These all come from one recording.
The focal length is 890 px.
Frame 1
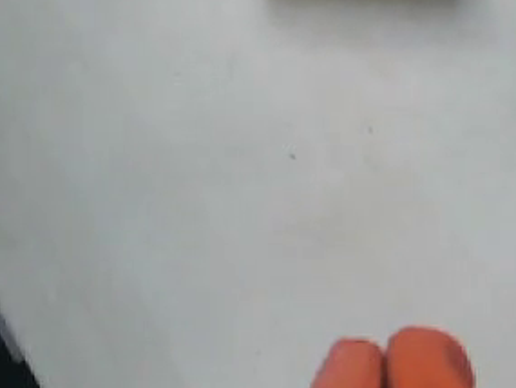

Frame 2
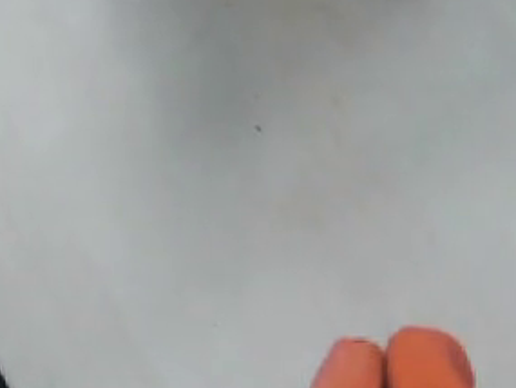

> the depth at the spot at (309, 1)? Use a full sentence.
The spot at (309, 1) lies at roughly 28.1 centimetres from the camera.
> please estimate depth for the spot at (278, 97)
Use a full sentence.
In camera coordinates, the spot at (278, 97) has a depth of 28.1 centimetres.
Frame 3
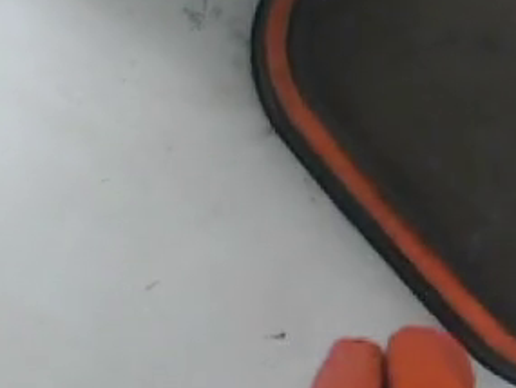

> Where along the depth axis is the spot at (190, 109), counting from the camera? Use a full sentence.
The spot at (190, 109) appears at a camera distance of 26.2 centimetres.
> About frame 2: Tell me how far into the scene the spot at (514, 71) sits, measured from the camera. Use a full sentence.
From the lens, the spot at (514, 71) is about 25.6 centimetres away.
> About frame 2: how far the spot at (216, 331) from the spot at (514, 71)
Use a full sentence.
The real-world distance between the spot at (216, 331) and the spot at (514, 71) is approximately 12.0 centimetres.
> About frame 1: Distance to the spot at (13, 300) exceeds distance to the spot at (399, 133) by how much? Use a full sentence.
Relative to the camera, the spot at (13, 300) is deeper than the spot at (399, 133) by 4.4 centimetres.
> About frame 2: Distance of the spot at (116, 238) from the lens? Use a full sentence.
The camera depth at the spot at (116, 238) is 29.4 centimetres.
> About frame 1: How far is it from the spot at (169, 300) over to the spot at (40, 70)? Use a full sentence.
The Euclidean distance from the spot at (169, 300) to the spot at (40, 70) measures 9.5 centimetres.
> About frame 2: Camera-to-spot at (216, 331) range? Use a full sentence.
Measured from the camera, the spot at (216, 331) is 27.9 centimetres away.
